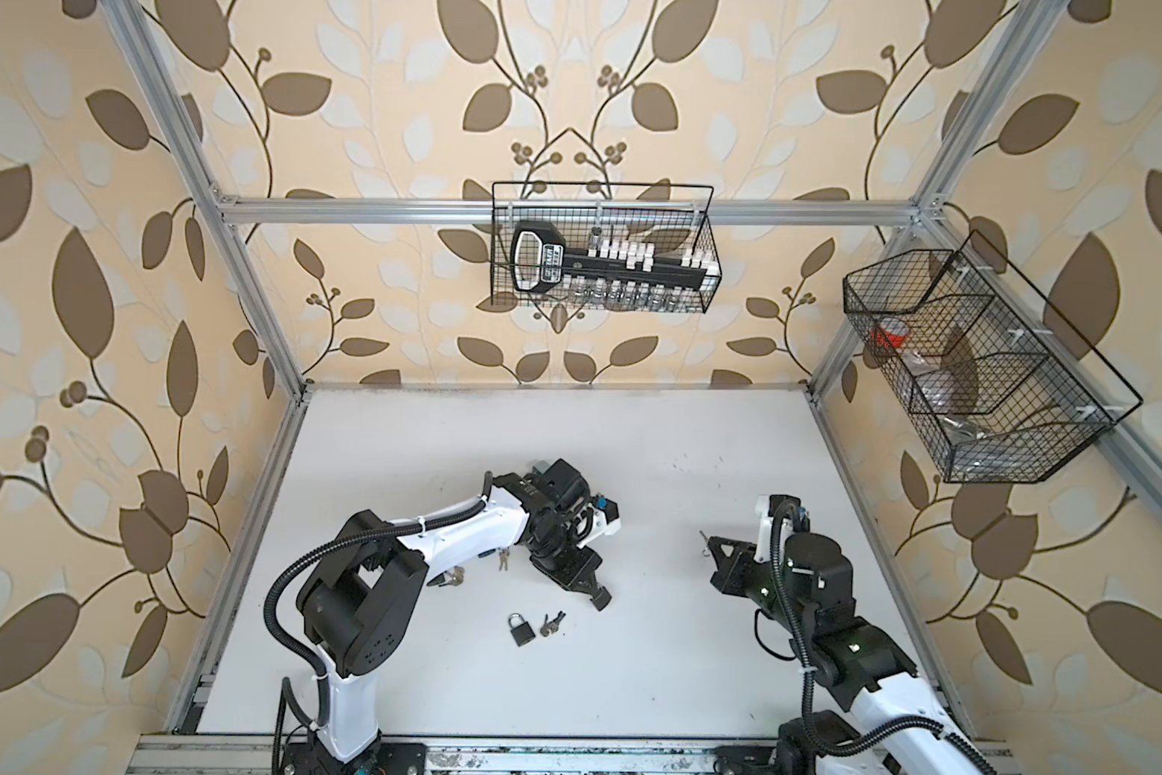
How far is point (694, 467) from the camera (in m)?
1.09
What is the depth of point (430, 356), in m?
1.21
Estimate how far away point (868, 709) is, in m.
0.53
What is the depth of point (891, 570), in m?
1.00
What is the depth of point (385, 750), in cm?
76.4
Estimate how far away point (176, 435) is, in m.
0.87
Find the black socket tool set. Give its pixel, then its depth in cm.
(540, 257), 85.8 cm
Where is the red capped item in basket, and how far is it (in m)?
(890, 333), 0.897 m
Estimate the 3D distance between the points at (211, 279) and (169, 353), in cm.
17.2
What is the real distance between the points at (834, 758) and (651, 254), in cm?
69.8
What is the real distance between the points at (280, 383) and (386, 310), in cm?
32.2
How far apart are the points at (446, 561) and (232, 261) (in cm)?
77.3
